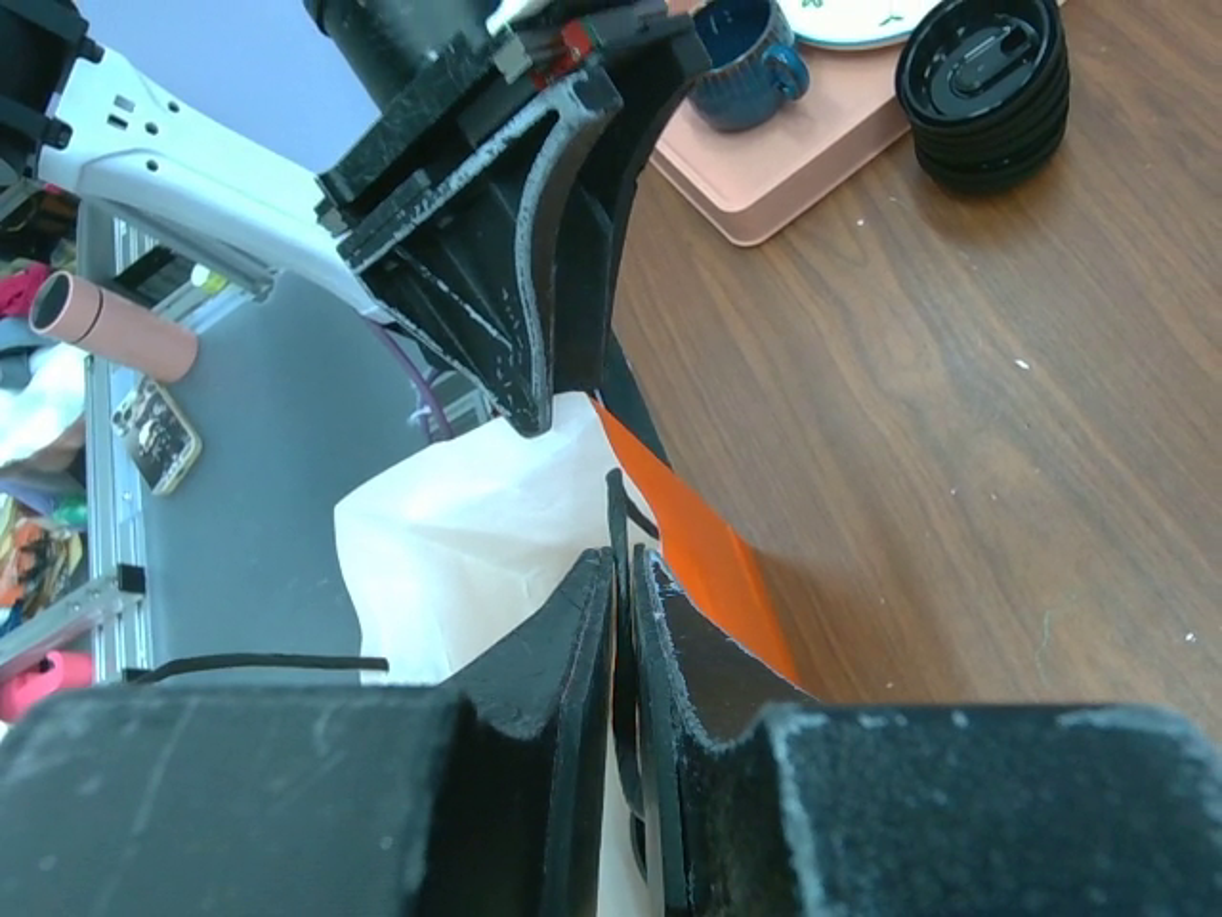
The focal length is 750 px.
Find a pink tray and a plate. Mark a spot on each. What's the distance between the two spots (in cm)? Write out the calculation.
Pink tray: pixel (753, 180), depth ≈ 55.4 cm
Plate: pixel (884, 29), depth ≈ 52.4 cm
Difference in the image plane ≈ 13.0 cm
Depth difference = 55.4 − 52.4 = 3.0 cm
Total distance = √(difference in the image plane² + depth difference²) = √(13.0² + 3.0²) = 13.3 cm
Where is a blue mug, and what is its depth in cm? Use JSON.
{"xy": [757, 75], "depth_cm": 51.7}
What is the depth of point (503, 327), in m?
0.234
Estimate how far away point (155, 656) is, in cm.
71.2
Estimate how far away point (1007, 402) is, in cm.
45.4
